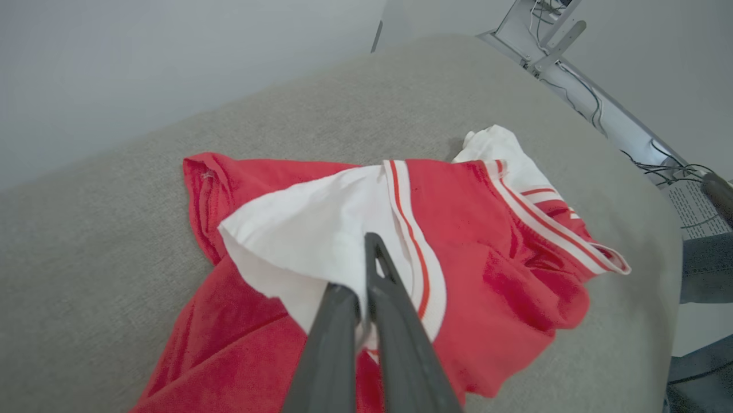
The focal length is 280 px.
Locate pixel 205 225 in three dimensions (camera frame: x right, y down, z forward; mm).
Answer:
(-111, 18, 195)

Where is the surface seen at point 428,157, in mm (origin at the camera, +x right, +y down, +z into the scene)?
(64, -42, 287)

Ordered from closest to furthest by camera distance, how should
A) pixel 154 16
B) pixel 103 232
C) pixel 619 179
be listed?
pixel 103 232 → pixel 154 16 → pixel 619 179

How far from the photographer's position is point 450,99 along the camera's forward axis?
354 millimetres

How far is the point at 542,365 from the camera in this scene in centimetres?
21.2

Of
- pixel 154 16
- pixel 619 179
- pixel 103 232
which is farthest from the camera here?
pixel 619 179

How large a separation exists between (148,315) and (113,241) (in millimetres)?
57

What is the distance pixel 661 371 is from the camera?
0.258 metres

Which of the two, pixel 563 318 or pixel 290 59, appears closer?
pixel 563 318

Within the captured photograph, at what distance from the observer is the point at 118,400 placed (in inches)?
5.57

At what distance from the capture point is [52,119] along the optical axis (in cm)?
24.8

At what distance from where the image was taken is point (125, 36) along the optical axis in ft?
0.794

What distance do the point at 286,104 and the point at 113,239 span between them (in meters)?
0.180

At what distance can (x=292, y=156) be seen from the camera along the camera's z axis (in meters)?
0.248

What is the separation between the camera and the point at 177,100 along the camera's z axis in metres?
0.323

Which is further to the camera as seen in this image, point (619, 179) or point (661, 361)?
point (619, 179)

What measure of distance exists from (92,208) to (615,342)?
44.3cm

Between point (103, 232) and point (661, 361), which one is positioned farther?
point (661, 361)

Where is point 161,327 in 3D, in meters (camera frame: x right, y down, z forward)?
(-0.121, 0.076, 0.163)

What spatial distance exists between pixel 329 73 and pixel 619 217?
388mm

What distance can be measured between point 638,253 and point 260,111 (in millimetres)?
444

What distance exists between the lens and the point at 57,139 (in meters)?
0.263

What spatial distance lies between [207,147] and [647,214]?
52.4 cm
